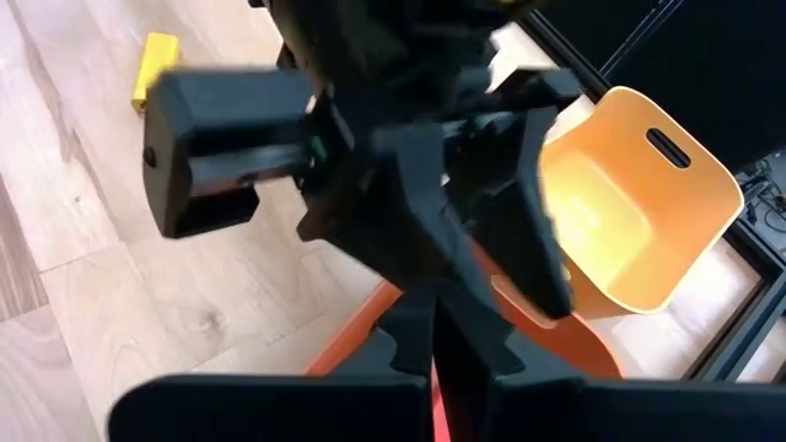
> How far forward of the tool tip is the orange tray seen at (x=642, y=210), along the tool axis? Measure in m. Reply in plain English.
Approx. 0.274 metres.
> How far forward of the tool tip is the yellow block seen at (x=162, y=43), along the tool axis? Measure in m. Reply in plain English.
Approx. 0.260 metres.
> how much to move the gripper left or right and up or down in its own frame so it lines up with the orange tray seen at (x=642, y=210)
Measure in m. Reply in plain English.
It's 0.234 metres right and 0.070 metres down in the gripper's frame.
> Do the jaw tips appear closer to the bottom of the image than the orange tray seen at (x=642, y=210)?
Yes.
